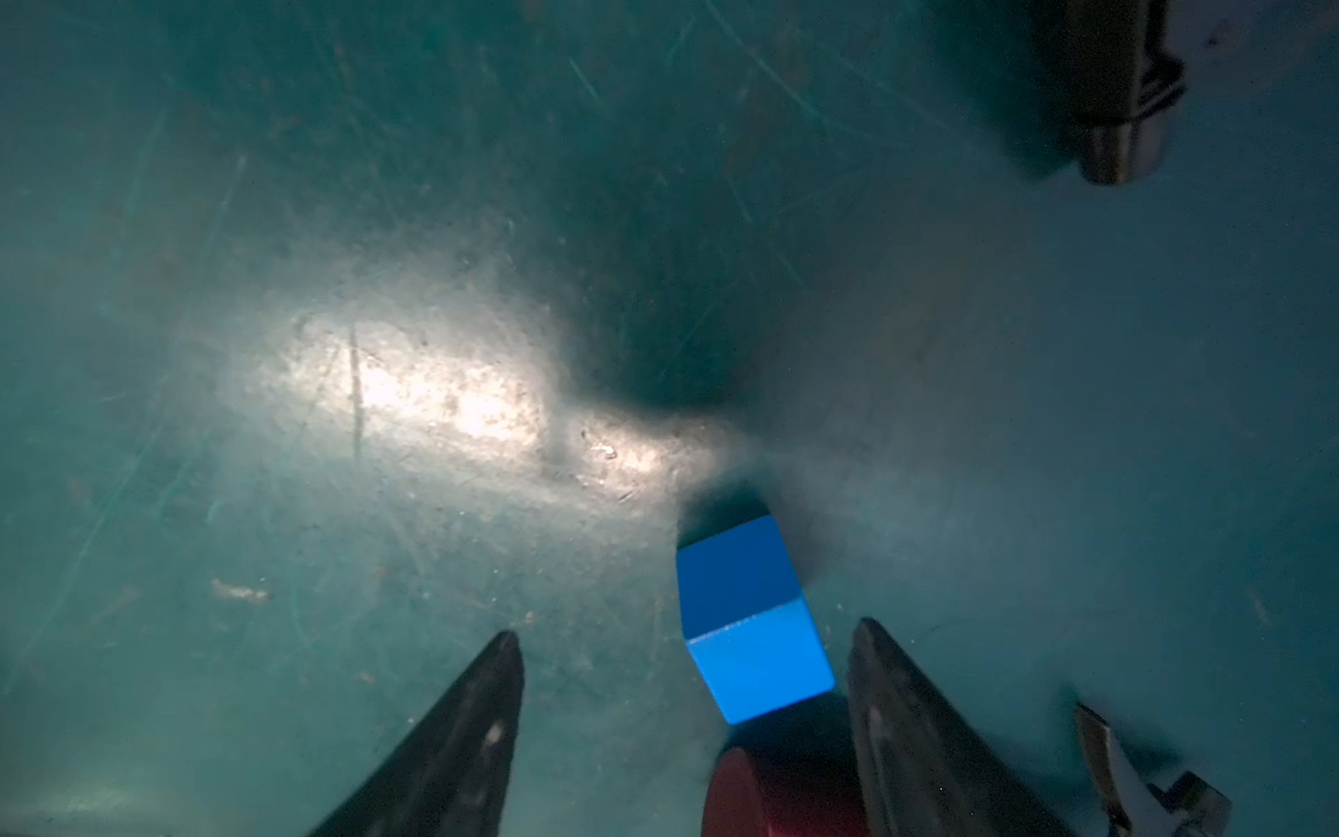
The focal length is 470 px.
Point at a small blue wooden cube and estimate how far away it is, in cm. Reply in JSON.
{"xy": [751, 615], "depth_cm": 10.7}
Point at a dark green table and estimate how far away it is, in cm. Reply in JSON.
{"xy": [364, 217], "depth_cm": 10.1}
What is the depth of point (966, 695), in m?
0.164
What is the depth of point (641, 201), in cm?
10.3
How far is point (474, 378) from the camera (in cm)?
11.4
